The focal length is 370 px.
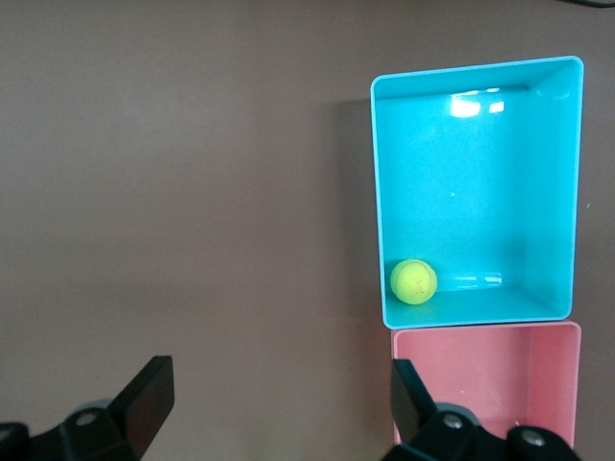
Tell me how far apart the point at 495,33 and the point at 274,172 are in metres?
0.368

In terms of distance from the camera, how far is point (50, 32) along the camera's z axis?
0.556 metres

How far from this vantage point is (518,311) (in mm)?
498

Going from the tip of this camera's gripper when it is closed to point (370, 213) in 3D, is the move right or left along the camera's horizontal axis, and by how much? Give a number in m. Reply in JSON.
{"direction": "right", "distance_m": 0.103}

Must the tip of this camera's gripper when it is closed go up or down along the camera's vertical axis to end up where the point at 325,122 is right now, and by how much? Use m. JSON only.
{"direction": "up", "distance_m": 0.222}

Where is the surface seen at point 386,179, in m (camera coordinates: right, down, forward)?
(0.115, -0.079, 0.559)

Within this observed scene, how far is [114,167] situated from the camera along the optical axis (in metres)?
0.586

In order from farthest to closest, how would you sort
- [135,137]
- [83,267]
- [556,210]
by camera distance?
1. [83,267]
2. [135,137]
3. [556,210]

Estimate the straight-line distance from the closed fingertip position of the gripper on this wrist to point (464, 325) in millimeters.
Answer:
397

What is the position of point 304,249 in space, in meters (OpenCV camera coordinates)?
(-0.009, 0.027, 0.588)

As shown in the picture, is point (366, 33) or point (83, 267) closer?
point (366, 33)

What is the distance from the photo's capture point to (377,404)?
2.059 feet

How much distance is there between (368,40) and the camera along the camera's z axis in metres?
0.526

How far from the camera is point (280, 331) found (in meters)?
0.616

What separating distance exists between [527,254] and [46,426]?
0.888m

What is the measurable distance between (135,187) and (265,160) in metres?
0.216

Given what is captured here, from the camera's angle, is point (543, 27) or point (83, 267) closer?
point (543, 27)

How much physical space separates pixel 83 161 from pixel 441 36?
1.886 ft

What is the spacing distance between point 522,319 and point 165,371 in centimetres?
47.5

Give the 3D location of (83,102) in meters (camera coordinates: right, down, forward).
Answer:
(-0.352, -0.201, 0.571)

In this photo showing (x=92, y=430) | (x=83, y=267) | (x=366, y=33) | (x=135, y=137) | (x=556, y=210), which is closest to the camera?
(x=92, y=430)

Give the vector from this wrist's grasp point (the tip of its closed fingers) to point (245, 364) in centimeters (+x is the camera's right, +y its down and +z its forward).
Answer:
(-9.9, 16.6, 46.8)

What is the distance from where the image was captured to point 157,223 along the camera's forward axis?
1.961ft

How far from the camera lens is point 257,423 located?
2.135 ft

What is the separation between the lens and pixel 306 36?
53.1cm

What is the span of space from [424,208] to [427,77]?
0.193m

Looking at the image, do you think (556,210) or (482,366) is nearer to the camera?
(556,210)
